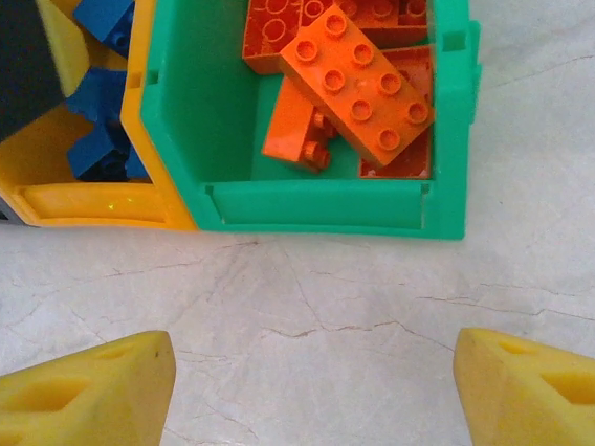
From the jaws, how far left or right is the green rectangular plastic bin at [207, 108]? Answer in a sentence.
Seen from the wrist camera, the green rectangular plastic bin at [207, 108] is offset from the fingertips by 5 cm to the left.
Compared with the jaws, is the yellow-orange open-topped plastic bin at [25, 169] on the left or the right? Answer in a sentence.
To bring the tool in line with the yellow-orange open-topped plastic bin at [25, 169], nudge it left.
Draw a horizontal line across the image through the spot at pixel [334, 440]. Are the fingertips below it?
No.
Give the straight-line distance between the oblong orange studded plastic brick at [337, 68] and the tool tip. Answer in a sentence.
The straight-line distance between the gripper tips and the oblong orange studded plastic brick at [337, 68] is 11 cm.
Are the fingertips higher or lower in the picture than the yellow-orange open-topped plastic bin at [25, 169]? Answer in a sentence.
In the picture, the fingertips appear lower than the yellow-orange open-topped plastic bin at [25, 169].
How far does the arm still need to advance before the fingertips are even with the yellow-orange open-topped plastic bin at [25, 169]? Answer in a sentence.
Only counting the approach direction, the yellow-orange open-topped plastic bin at [25, 169] is forward of the fingertip plane by 14 cm.
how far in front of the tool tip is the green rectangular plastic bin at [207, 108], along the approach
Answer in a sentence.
The gripper's remaining advance to be level with the green rectangular plastic bin at [207, 108] is 12 cm.
